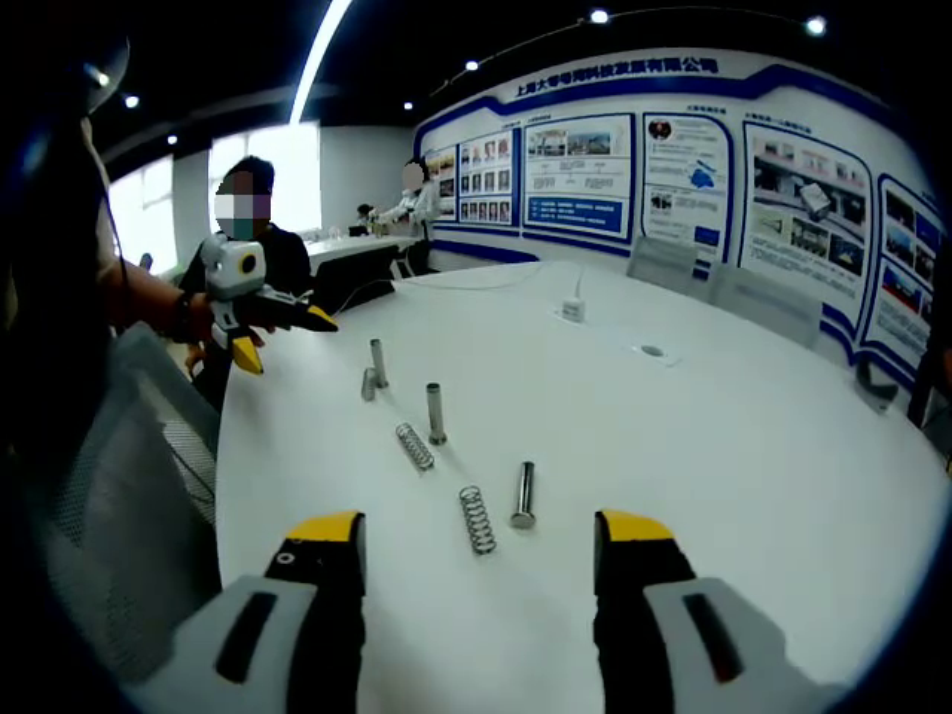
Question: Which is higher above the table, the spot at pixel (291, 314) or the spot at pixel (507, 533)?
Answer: The spot at pixel (291, 314)

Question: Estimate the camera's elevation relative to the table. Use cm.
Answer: ~19.0 centimeters

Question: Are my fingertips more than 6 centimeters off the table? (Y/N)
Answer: Y

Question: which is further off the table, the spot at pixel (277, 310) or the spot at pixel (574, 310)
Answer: The spot at pixel (277, 310)

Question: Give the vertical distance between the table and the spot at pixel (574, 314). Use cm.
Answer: ~2.0 centimeters

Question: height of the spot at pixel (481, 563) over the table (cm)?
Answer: ~0.0 centimeters

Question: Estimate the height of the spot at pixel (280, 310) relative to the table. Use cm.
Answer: ~10.0 centimeters

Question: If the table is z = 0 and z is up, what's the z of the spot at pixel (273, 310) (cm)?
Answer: ~10.2 centimeters

